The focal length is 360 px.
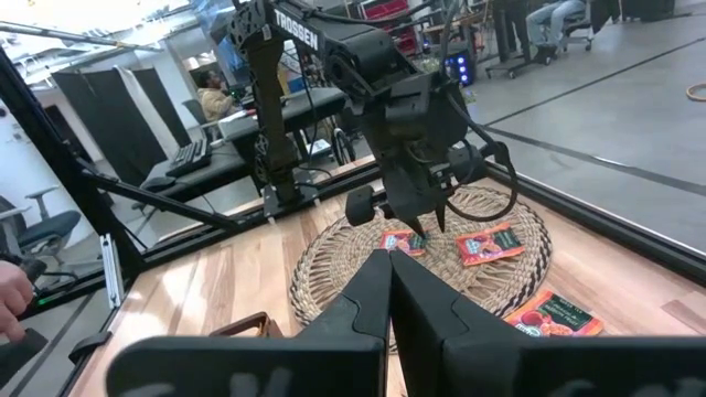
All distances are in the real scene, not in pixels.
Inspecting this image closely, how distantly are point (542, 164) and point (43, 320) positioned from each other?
2.861m

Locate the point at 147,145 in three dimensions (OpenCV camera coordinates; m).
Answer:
(-2.197, -0.598, 3.795)

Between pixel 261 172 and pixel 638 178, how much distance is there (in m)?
2.396

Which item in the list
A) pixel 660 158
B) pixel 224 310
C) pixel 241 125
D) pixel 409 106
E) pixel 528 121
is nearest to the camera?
pixel 409 106

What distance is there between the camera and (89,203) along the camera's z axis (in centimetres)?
69.5

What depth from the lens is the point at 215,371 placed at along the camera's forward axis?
0.036 m

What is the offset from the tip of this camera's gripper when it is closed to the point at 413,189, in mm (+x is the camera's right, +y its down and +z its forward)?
(59, -33, 314)

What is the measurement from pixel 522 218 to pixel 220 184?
900 millimetres

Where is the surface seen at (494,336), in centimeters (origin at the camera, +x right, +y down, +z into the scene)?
(2.3, 2.2, 5.8)

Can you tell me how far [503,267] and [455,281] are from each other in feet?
0.202

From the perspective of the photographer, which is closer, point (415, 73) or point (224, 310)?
point (415, 73)

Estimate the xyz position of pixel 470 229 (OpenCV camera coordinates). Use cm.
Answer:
(17.1, 4.2, 52.7)

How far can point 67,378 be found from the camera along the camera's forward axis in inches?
20.33

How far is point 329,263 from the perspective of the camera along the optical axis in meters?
0.569

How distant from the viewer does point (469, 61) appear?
188.04 inches

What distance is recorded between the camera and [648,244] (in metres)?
0.383

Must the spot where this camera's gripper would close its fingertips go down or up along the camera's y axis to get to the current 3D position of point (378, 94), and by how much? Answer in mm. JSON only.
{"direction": "up", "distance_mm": 131}

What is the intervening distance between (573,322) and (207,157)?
117.9 cm

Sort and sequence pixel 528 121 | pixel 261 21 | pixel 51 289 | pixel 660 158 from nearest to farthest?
pixel 261 21 → pixel 51 289 → pixel 660 158 → pixel 528 121

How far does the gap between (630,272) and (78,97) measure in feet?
13.470

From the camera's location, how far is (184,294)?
0.628 meters

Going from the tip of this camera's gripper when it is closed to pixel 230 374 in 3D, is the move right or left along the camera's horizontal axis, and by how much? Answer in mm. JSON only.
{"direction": "left", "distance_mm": 23}

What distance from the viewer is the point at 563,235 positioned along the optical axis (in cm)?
46.1

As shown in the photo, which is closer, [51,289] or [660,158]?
[51,289]

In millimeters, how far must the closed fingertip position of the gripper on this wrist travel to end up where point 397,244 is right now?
449

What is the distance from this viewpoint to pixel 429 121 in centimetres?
34.9
